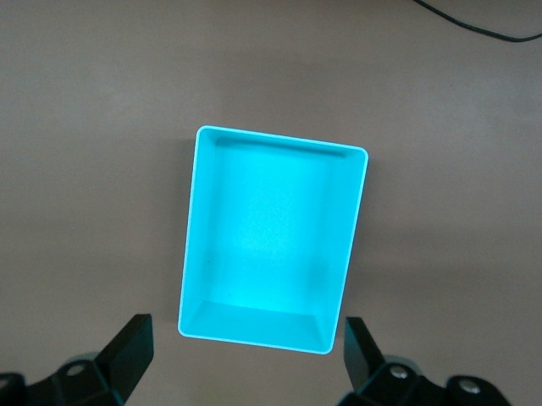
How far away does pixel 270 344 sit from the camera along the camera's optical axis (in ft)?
1.633

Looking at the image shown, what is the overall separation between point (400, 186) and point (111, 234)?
0.504 meters

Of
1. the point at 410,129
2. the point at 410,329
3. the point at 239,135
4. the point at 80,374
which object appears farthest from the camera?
the point at 410,329

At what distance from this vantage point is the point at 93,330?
23.44 inches

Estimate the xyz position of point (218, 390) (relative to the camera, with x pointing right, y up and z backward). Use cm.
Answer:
(-10.3, -34.8, -60.7)

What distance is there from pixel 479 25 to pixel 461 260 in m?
0.385

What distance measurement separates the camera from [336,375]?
0.599 meters

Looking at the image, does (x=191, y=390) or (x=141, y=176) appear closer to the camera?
(x=141, y=176)

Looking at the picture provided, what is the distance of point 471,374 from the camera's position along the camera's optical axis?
0.601 metres

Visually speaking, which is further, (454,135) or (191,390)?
(191,390)

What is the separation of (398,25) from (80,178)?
0.581 m

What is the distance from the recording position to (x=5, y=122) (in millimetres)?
541

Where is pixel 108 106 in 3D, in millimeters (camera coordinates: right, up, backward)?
(-271, 162, -536)

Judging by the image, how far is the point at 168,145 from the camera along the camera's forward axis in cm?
54.4

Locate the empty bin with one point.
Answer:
(279,137)

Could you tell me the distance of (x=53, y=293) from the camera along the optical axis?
1.922 feet

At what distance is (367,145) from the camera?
54.2 centimetres

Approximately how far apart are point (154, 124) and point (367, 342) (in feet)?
1.676
